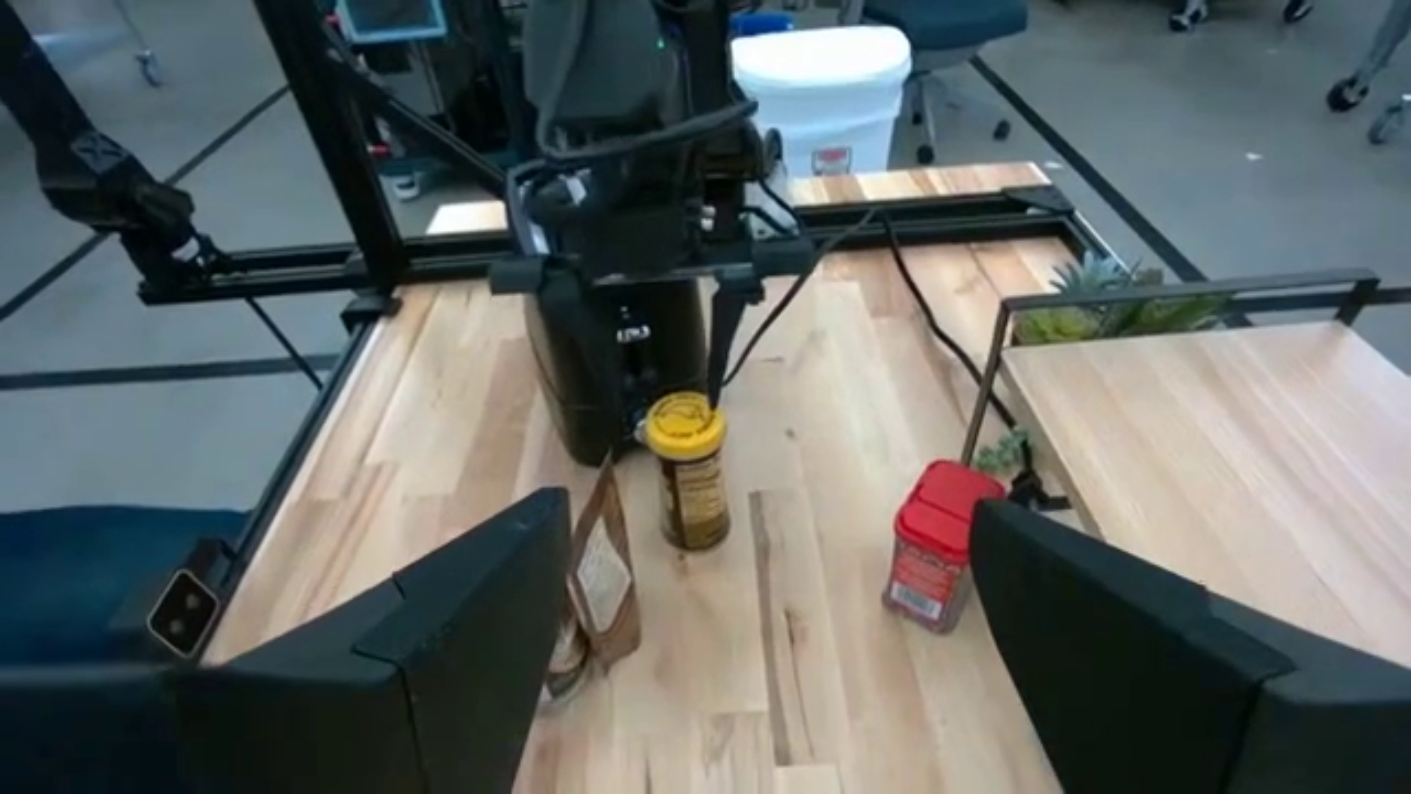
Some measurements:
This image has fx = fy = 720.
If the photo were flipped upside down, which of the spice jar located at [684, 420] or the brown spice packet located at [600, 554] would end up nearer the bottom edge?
The spice jar

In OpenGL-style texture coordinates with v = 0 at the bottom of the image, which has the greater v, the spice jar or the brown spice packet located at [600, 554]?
The spice jar

